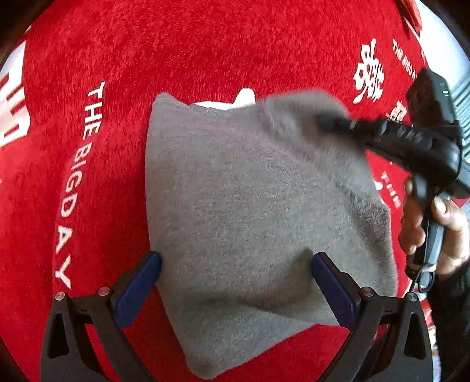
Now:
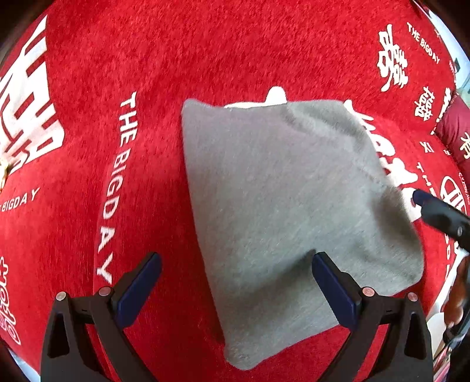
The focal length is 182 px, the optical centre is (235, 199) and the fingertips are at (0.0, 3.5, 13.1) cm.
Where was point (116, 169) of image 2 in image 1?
[76, 164]
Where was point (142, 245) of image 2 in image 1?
[99, 249]
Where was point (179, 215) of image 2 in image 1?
[136, 218]
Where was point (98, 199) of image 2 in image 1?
[57, 195]
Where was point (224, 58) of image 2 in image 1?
[199, 54]
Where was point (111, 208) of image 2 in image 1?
[69, 206]
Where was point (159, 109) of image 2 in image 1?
[126, 102]
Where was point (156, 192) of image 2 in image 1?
[114, 193]
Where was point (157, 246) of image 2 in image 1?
[114, 250]
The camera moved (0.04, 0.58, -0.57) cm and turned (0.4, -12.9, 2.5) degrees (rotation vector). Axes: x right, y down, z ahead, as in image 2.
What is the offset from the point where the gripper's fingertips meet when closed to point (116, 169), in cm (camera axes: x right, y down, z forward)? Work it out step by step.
In image 1: (76, 164)
Lens distortion: too large to triangulate
Depth: about 22.2 cm
Right of the camera: about -17.5 cm
Down from the camera: about -4.4 cm
From the fingertips = (right, down, depth) - fingertips = (-17.5, -4.4, 22.2) - (0.0, 3.5, 13.1) = (-17.5, -7.9, 9.1) cm
Between the fingers? no
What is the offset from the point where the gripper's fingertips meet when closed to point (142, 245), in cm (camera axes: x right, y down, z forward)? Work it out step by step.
In image 1: (99, 249)
Lens distortion: too large to triangulate
Depth: about 16.3 cm
Right of the camera: about -9.5 cm
Down from the camera: about 4.6 cm
From the fingertips = (right, down, depth) - fingertips = (-9.5, 4.6, 16.3) - (0.0, 3.5, 13.1) = (-9.5, 1.1, 3.2) cm
Between the fingers? no
